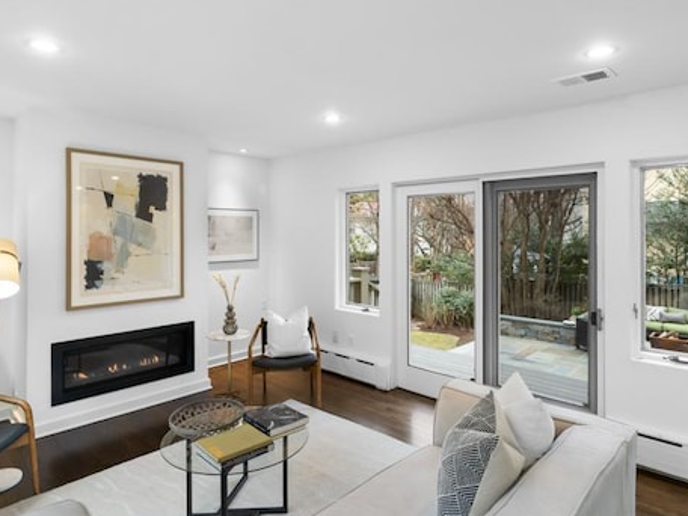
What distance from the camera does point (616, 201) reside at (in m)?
3.24

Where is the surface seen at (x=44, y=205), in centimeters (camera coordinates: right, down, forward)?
(-231, -40, 338)

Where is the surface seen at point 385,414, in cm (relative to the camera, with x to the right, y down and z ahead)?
(35, 133, 397)

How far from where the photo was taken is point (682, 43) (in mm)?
2323

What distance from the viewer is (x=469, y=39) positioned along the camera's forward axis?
2.26 metres

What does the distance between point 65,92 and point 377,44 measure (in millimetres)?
2178

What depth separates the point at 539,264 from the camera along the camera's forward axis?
380 centimetres

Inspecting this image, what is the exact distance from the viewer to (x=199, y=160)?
4.32 m

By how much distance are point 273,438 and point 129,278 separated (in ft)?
7.47

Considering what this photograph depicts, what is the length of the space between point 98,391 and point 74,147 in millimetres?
2012

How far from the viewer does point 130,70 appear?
8.46 feet

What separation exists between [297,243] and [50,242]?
2.65 meters

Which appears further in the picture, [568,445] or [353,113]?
[353,113]

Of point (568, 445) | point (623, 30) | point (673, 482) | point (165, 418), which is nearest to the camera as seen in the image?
point (568, 445)

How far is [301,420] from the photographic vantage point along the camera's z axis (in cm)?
252

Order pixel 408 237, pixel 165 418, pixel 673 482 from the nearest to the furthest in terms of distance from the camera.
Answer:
pixel 673 482, pixel 165 418, pixel 408 237

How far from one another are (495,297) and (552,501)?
2711 millimetres

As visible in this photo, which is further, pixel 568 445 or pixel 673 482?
pixel 673 482

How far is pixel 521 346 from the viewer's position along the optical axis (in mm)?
3954

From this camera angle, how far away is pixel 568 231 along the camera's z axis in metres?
3.64

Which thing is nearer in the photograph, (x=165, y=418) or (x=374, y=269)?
(x=165, y=418)

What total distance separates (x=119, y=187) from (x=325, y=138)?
6.48 ft

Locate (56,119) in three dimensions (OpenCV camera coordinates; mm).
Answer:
(-2239, -1075, 3390)
